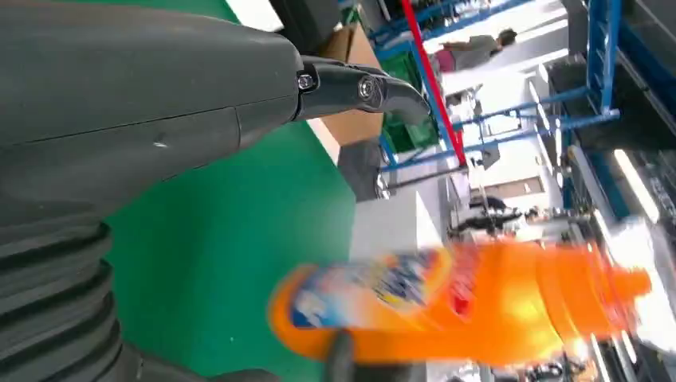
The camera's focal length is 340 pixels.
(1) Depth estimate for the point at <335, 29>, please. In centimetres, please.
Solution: 90.6 centimetres.
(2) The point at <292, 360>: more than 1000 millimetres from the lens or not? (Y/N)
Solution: N.
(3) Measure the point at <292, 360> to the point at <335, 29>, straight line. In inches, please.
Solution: 31.3 inches.
